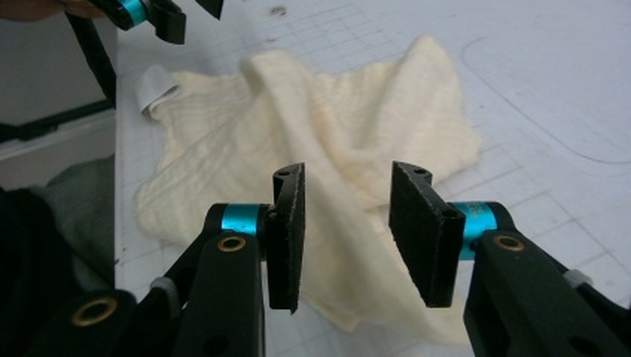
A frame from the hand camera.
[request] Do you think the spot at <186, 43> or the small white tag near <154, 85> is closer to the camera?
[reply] The small white tag near <154, 85> is in front.
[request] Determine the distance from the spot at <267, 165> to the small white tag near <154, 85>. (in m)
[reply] About 0.161 m, straight-line.
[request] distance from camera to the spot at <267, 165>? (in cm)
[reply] Looks like 17.7 cm.
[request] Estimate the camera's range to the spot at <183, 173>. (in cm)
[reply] I'd estimate 20.6 cm.
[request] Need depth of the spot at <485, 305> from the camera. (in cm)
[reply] Roughly 6.4 cm.
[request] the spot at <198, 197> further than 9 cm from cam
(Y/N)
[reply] Y
